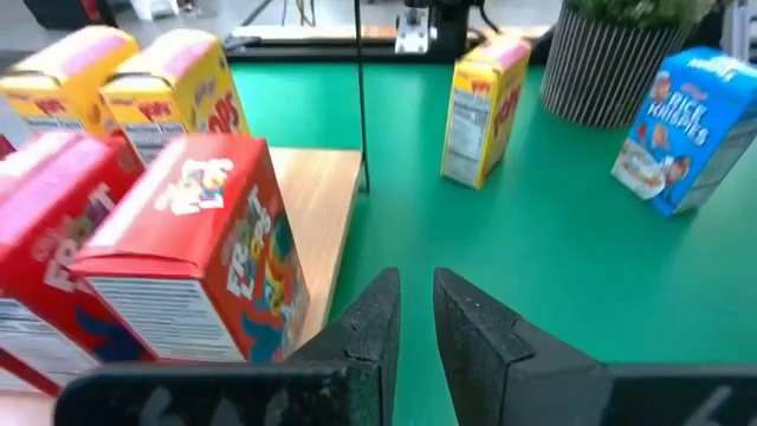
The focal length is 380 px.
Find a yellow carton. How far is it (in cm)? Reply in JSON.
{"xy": [490, 70], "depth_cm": 30.4}
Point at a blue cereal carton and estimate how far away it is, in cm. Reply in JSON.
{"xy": [692, 135], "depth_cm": 30.6}
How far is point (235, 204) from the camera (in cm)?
13.5
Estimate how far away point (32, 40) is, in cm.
309.9
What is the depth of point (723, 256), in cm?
31.7
